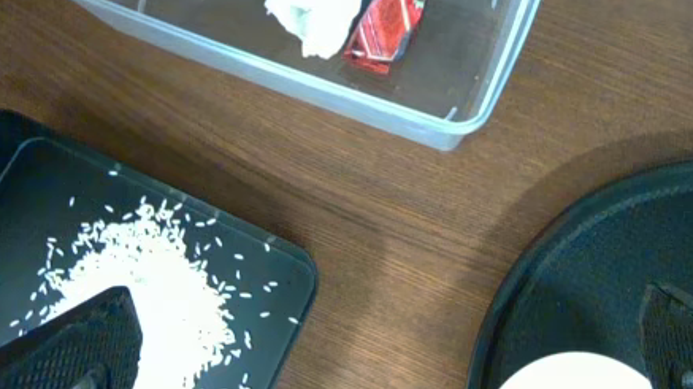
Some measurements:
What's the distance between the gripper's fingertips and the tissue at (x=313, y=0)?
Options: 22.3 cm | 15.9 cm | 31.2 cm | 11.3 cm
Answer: 31.2 cm
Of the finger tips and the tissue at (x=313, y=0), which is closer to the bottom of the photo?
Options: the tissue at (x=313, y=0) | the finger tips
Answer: the finger tips
